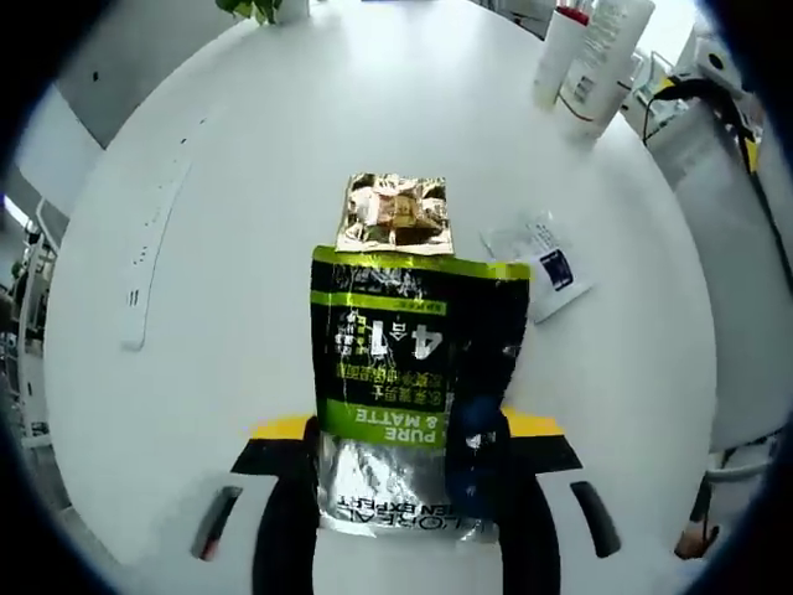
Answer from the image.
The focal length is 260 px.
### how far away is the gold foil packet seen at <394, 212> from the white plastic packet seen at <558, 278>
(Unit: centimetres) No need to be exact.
11

